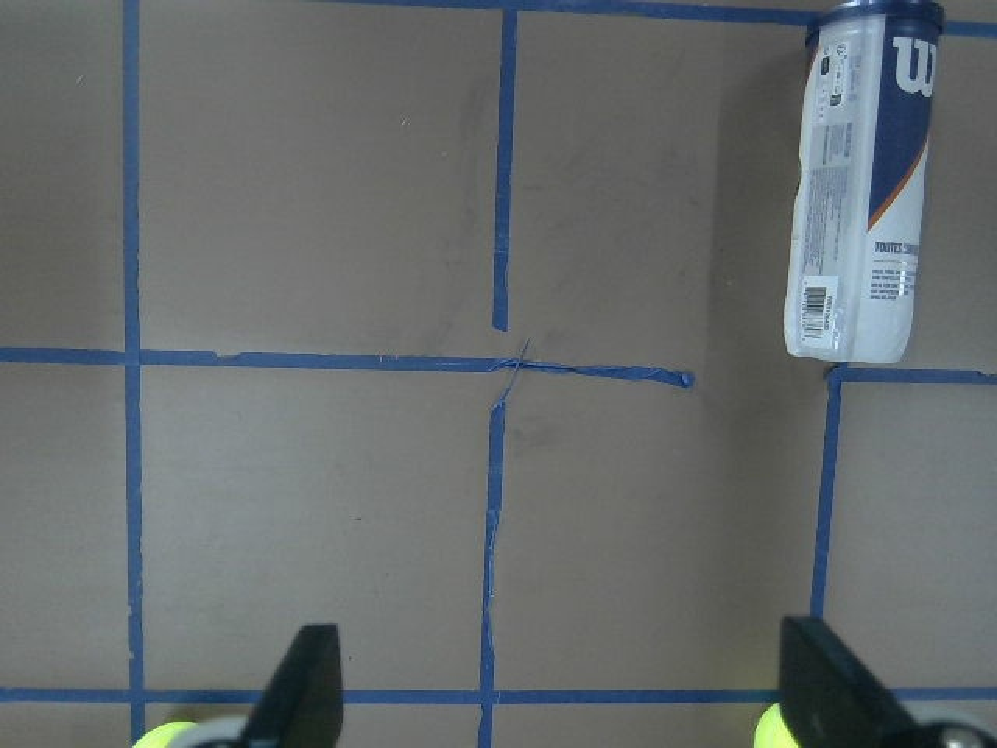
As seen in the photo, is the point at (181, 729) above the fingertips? No.
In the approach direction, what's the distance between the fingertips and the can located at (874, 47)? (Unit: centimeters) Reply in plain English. Moving straight along its axis, the tool tip reaches the level of the can located at (874, 47) after 28.2 cm.
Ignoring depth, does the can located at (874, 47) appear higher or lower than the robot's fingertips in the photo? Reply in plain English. In the photo, the can located at (874, 47) appears higher than the robot's fingertips.
